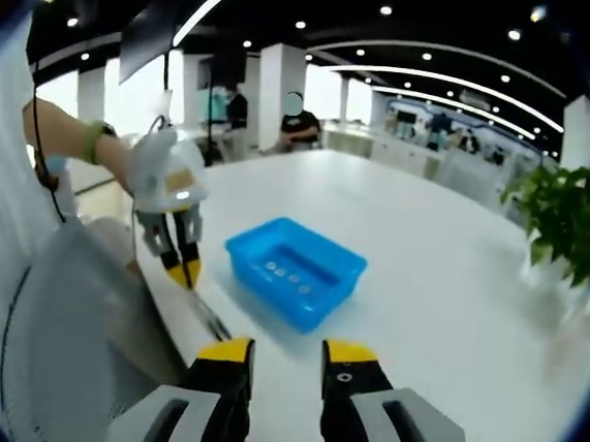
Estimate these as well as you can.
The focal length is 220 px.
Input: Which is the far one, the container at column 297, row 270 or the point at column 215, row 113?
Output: the point at column 215, row 113
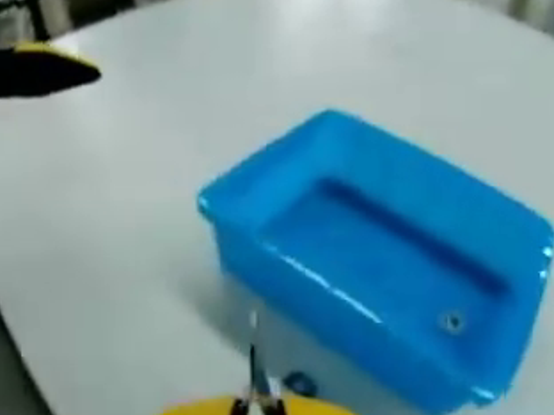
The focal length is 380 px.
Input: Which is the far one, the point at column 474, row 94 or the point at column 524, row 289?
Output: the point at column 474, row 94
